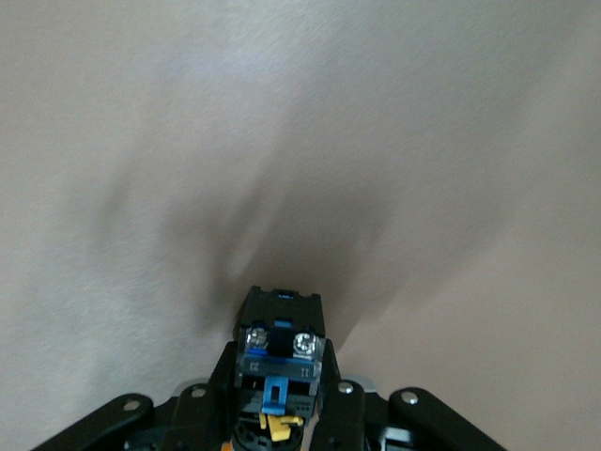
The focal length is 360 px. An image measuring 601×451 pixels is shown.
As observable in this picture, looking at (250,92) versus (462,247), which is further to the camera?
(462,247)

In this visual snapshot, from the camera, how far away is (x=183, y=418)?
97 mm

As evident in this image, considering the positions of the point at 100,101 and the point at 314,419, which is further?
the point at 314,419

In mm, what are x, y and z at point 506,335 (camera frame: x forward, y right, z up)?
(178, 101, -54)

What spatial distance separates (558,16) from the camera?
5.58 inches

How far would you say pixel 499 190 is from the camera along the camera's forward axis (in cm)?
15.8

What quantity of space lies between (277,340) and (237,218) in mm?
52

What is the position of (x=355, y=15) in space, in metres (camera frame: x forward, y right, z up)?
(0.133, 0.019, 0.078)

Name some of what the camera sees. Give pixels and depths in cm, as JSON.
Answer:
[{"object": "yellow button", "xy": [279, 352], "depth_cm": 12.4}]

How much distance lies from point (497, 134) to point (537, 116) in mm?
19

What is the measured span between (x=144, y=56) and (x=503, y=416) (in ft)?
0.785

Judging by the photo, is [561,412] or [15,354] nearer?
[15,354]

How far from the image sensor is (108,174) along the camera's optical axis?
0.138 m

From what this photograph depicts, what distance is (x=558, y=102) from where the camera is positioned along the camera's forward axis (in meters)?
0.151

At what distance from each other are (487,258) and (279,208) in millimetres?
98

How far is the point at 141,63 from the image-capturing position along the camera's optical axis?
0.129 m

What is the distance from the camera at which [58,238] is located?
14.2cm

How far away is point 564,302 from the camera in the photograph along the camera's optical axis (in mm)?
178
